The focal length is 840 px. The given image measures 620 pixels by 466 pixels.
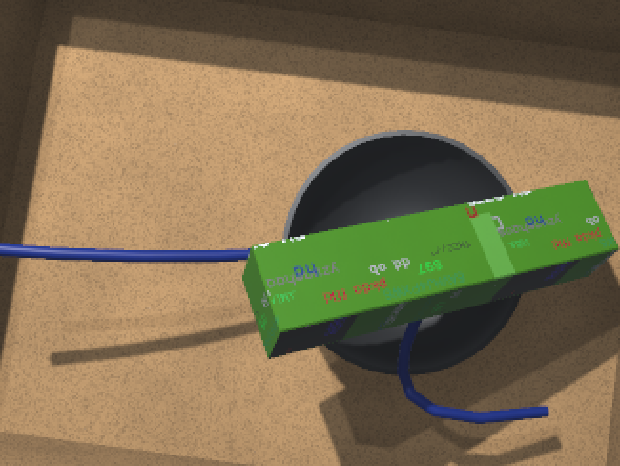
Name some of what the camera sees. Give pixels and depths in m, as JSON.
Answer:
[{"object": "box", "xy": [422, 264], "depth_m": 0.390}]

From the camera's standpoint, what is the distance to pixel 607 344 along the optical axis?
1.592 ft

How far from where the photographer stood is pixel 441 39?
52.8cm

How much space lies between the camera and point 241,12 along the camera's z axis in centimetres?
54.7

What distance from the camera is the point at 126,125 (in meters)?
0.544

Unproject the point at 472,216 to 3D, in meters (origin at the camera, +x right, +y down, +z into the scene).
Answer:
(0.081, -0.008, 0.408)

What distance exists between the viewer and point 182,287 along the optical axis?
1.718ft

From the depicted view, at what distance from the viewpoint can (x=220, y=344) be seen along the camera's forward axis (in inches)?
20.28

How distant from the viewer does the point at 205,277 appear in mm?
523

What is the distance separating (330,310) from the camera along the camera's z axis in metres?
0.370

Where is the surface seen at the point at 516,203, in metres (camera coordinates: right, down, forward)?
(0.106, -0.015, 0.417)
